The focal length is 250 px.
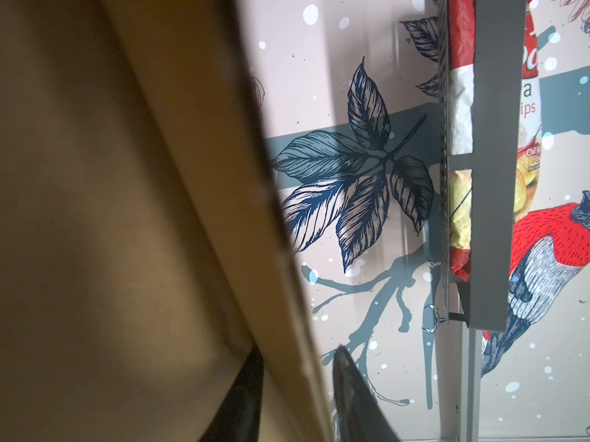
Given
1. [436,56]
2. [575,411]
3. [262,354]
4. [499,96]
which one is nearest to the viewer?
[262,354]

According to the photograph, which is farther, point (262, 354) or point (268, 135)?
point (268, 135)

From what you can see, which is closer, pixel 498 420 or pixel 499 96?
pixel 499 96

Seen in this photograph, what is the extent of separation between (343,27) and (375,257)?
1.169 ft

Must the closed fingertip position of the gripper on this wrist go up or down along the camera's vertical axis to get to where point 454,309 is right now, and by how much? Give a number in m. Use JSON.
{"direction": "down", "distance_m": 0.058}

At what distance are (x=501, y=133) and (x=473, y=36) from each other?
8.7cm

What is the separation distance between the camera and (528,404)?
500 millimetres

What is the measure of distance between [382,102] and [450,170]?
0.606 ft

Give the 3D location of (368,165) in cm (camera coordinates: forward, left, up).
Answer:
(42.1, -12.6, 8.8)

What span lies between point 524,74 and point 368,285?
14.05 inches

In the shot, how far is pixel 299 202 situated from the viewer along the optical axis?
0.45 meters

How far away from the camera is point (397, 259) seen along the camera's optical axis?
46.0cm

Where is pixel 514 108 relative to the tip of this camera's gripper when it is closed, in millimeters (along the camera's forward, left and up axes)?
(128, -200, 146)

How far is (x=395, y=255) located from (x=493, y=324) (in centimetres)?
18.1

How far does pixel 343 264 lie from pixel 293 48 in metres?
0.35

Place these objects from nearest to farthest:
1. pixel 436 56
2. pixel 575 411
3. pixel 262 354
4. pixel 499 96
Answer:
pixel 262 354
pixel 499 96
pixel 436 56
pixel 575 411

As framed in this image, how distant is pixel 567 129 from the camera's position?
1.240ft

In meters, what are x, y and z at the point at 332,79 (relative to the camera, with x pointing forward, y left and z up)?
(0.390, -0.060, 0.209)

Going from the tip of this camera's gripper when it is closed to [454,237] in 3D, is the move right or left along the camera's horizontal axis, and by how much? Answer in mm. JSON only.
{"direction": "right", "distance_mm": 179}

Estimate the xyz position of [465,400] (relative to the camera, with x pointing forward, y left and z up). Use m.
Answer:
(0.466, -0.321, -0.316)

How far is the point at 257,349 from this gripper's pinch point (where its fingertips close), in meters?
0.02

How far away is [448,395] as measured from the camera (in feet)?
1.69

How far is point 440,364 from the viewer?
0.50m

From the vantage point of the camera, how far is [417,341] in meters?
0.49

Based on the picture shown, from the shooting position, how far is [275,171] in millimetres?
436

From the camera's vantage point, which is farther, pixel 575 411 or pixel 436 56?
pixel 575 411

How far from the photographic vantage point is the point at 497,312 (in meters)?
0.29
